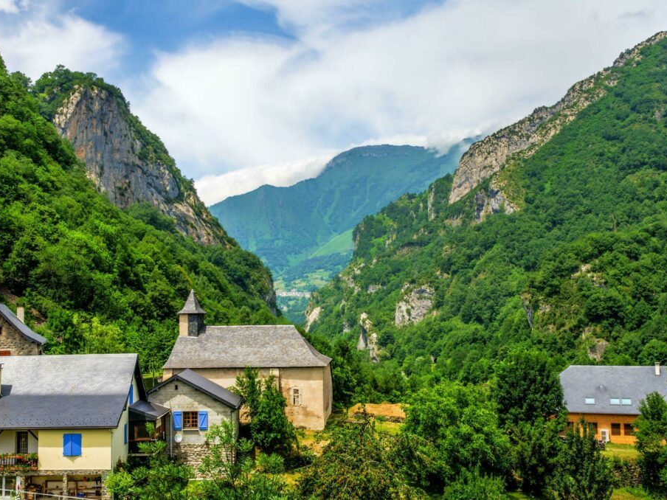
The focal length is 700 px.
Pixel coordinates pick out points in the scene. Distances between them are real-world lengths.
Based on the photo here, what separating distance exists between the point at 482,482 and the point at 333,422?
52.9 feet

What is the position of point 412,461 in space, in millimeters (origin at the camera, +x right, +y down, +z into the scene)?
(4478, 12059, 39732)

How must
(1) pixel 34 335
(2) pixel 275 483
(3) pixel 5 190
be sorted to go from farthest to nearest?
(3) pixel 5 190, (1) pixel 34 335, (2) pixel 275 483

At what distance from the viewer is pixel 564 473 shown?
39.6m

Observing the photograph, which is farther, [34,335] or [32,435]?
[34,335]

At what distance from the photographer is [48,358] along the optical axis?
37.4 meters

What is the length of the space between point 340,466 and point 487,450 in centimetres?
1050

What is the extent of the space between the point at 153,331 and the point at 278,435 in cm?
3844

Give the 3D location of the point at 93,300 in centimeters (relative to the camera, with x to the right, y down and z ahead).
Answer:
(-2524, 532, 7267)

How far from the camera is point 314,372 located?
49.1 m

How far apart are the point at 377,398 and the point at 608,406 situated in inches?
858

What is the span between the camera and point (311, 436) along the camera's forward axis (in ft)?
156

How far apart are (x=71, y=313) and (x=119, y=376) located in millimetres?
31256

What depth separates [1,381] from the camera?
35543 mm

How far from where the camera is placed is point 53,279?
6887cm

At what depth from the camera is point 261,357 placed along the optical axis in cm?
4967

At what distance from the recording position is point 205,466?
3409cm

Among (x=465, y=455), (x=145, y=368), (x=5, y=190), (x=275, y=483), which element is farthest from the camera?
(x=5, y=190)

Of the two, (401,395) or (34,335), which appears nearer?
(34,335)

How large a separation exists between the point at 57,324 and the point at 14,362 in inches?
909

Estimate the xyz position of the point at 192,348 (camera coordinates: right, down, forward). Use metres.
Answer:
(-10.28, 7.21, 50.69)

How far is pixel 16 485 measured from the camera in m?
33.0

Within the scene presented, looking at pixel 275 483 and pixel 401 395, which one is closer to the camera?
pixel 275 483
